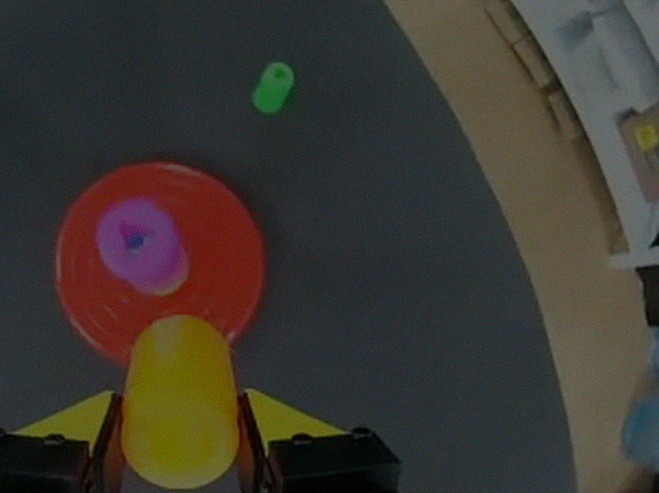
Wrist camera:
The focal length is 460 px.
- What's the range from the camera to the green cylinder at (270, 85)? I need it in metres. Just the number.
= 0.359
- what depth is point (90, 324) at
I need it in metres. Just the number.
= 0.317
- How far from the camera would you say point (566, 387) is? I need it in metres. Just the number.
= 1.438
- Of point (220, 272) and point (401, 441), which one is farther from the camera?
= point (401, 441)
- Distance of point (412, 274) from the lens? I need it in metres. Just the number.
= 0.431
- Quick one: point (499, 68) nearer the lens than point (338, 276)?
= No.
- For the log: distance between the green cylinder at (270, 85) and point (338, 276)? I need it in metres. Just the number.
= 0.173
